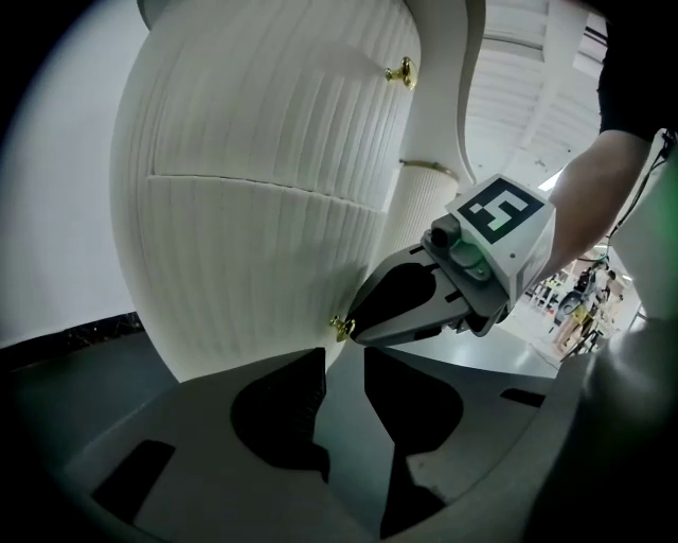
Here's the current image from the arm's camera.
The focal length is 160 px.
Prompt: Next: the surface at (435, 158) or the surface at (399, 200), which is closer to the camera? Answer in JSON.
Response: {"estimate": "surface at (435, 158)"}

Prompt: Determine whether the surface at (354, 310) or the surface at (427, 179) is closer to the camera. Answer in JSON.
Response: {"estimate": "surface at (354, 310)"}

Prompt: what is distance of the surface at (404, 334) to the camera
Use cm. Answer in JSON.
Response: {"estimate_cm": 11.9}

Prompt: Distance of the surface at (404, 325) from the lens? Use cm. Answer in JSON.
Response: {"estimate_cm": 11.8}

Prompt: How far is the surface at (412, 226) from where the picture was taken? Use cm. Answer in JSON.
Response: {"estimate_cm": 66.4}

